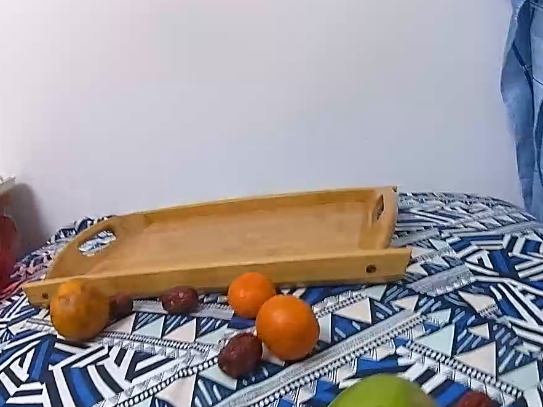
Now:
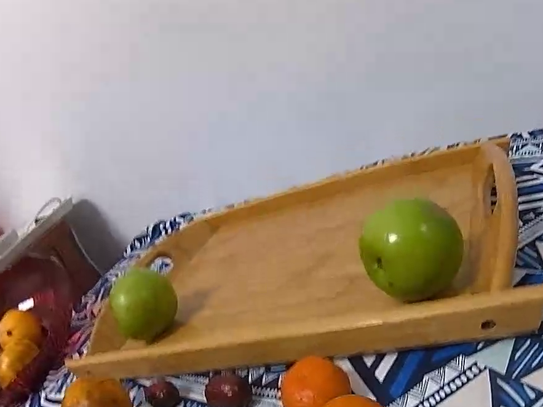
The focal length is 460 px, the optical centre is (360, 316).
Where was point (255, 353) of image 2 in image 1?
[199, 279]
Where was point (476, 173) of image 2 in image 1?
[367, 205]
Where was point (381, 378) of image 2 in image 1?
[297, 296]
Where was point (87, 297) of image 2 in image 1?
[19, 263]
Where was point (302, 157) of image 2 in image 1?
[225, 185]
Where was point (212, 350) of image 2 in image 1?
[166, 273]
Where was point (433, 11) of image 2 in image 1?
[358, 87]
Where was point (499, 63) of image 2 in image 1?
[399, 137]
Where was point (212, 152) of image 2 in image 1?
[151, 166]
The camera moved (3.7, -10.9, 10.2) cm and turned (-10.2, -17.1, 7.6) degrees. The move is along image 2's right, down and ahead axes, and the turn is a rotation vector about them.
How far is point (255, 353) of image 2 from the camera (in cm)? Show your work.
Match in image 1: (199, 279)
Lens distortion: too large to triangulate
Depth ≈ 27.2 cm
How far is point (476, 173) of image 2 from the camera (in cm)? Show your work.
Match in image 1: (367, 205)
Lens distortion: too large to triangulate
Depth ≈ 37.8 cm
